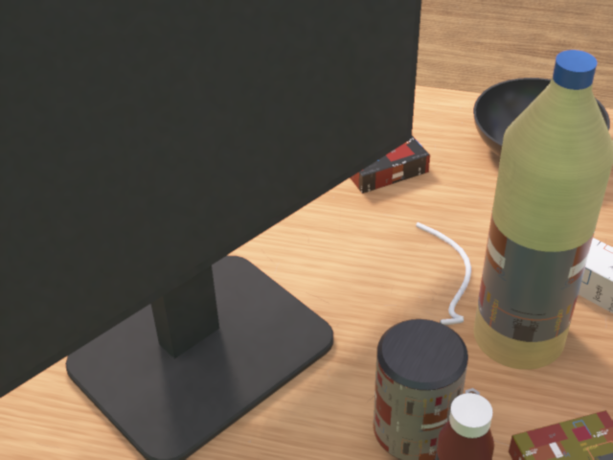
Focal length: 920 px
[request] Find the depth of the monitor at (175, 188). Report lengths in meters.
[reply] 0.738 m.
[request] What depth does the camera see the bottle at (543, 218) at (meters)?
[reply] 0.737 m.
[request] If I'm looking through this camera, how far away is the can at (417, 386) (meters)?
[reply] 0.721 m.
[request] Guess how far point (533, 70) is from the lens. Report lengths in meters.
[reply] 2.422 m.
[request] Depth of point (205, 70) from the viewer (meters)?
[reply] 0.695 m.
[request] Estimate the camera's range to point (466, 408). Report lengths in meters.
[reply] 0.673 m.
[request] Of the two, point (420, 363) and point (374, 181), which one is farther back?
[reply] Point (374, 181).
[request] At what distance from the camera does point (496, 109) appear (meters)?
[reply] 1.133 m.
